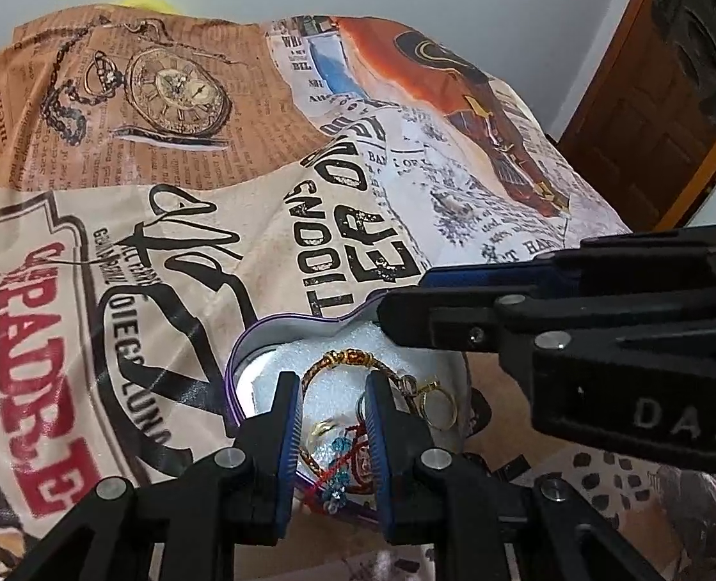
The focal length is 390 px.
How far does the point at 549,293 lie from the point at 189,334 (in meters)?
0.15

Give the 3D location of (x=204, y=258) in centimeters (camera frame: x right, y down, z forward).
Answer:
(-8.7, -1.8, 21.0)

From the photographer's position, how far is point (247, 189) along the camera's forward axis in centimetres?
31.9

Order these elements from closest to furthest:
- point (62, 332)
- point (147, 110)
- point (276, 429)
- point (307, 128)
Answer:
1. point (276, 429)
2. point (62, 332)
3. point (147, 110)
4. point (307, 128)

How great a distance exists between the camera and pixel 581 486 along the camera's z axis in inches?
5.11

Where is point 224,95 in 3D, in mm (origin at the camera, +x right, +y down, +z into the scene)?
(-153, -227, 398)

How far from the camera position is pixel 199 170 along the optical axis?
33.8 cm

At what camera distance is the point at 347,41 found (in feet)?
1.79

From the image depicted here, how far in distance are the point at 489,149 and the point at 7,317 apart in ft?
1.61

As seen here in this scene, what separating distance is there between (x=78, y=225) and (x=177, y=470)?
0.784ft

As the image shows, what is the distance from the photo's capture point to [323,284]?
205 millimetres

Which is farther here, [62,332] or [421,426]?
[62,332]

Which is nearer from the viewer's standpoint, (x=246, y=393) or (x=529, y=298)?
(x=529, y=298)

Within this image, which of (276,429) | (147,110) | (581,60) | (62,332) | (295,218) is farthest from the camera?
(581,60)

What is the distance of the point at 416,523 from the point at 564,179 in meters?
0.49

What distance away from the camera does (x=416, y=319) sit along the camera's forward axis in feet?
0.41

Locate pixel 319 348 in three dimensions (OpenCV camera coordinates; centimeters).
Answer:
(-1.6, 2.4, 16.3)

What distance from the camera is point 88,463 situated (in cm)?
12.3

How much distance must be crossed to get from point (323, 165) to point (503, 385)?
18.2 centimetres

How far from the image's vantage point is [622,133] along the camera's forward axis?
152.1 centimetres

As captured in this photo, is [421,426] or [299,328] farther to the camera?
[299,328]

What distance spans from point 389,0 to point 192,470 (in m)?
1.47

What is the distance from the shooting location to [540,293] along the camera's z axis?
4.30 inches
